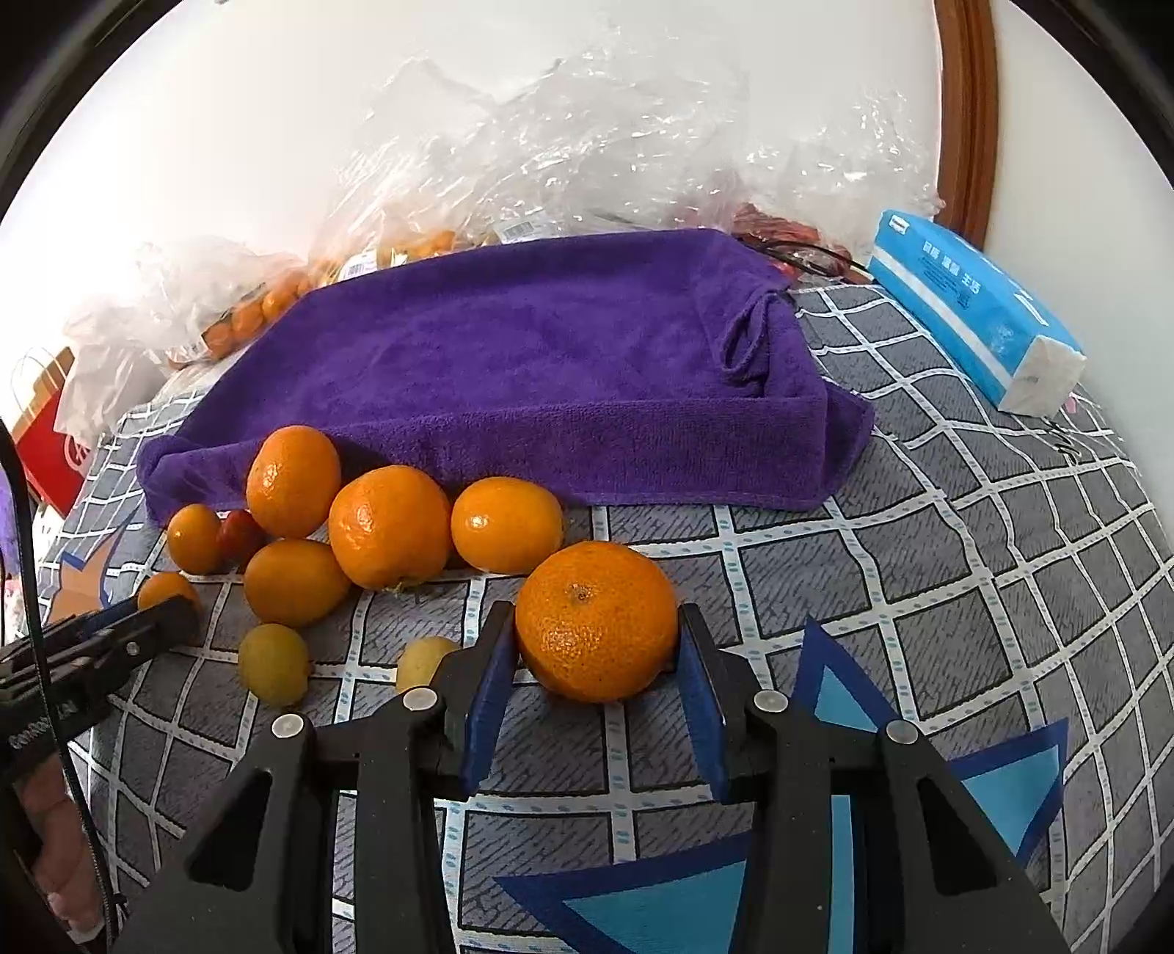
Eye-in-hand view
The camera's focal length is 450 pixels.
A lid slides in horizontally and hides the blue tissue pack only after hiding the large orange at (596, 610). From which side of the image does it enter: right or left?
left
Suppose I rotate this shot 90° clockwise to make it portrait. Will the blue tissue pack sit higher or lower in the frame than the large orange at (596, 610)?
lower
